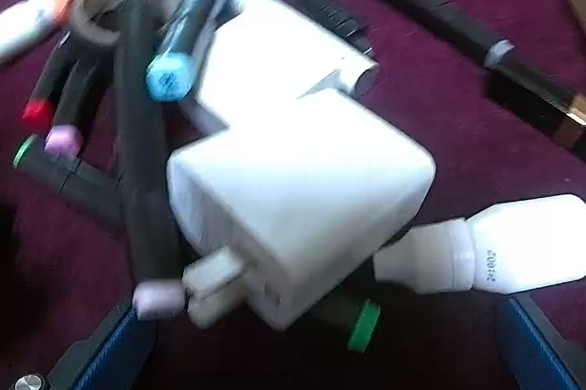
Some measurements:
Question: Which side of the white adapter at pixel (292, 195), right or left from the camera's view, can a gripper come in from sideways with no risk of bumping the plain white bottle at pixel (518, 246)?
Answer: left

Question: Suppose the white adapter and the plain white bottle at pixel (518, 246) swapped positions. From the camera's view, which side of the plain white bottle at pixel (518, 246) would the white adapter sit on, left or right?
Answer: right

